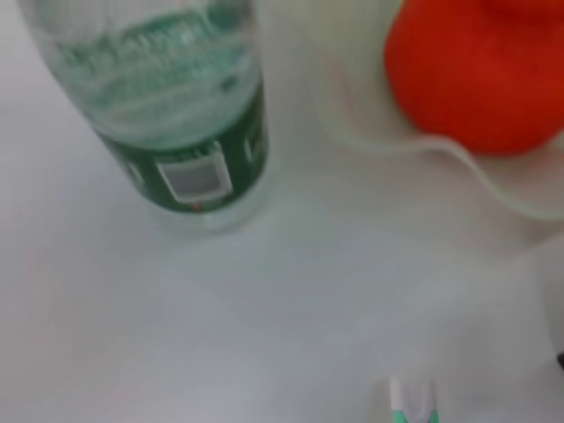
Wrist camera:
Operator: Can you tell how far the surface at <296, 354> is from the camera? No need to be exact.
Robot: 22 cm
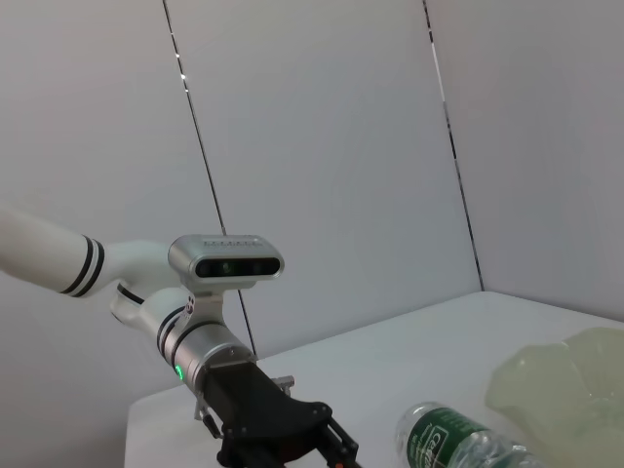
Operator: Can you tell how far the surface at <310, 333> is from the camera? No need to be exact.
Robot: 96 cm
